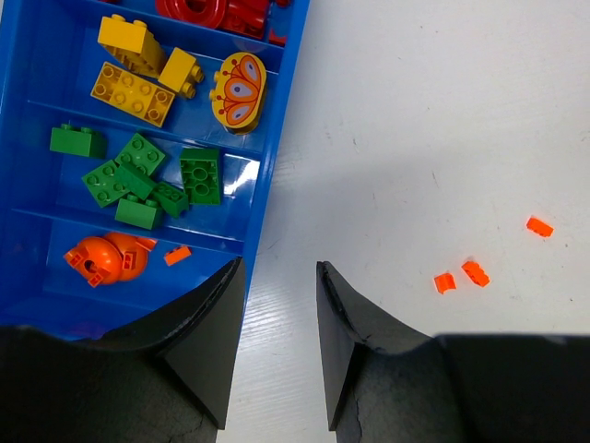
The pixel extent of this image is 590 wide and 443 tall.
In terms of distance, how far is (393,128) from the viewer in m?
0.35

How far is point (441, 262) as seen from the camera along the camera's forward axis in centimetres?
36.6

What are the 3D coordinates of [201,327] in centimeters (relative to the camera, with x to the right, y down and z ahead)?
(-2.1, 2.4, 8.4)

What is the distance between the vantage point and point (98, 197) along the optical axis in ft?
1.01

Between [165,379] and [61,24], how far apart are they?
33.1cm

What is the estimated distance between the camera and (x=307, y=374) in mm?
367

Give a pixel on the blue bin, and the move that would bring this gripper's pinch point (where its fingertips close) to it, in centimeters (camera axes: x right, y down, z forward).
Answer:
[41,92], offset (-18.9, -11.9, 12.7)

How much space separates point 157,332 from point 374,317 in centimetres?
4.9

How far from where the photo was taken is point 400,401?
0.147ft

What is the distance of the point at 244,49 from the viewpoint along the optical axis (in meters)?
0.30

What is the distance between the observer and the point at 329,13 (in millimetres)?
335

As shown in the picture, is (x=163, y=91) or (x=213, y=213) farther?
(x=213, y=213)

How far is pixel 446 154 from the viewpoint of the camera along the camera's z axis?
355mm

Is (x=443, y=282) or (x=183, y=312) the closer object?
(x=183, y=312)

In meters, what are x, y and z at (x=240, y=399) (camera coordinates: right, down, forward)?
(-0.054, 0.178, 0.365)

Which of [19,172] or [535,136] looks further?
[535,136]

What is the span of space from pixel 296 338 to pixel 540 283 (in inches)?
10.36

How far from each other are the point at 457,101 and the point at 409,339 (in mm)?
343
